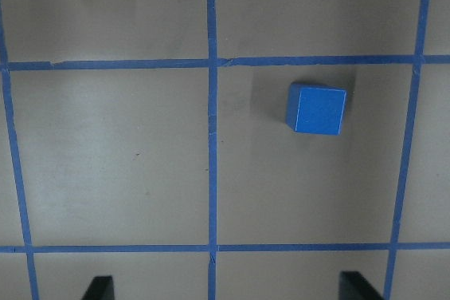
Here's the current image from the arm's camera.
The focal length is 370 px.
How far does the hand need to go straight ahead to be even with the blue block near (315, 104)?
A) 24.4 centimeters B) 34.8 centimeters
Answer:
A)
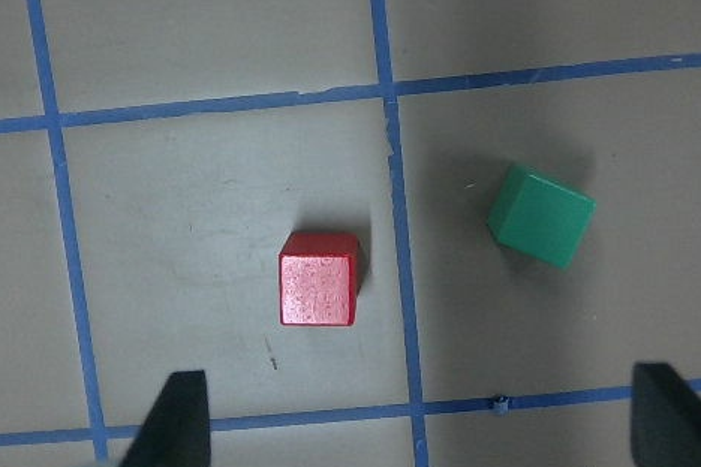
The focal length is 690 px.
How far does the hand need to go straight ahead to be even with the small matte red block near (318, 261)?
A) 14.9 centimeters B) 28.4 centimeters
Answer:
B)
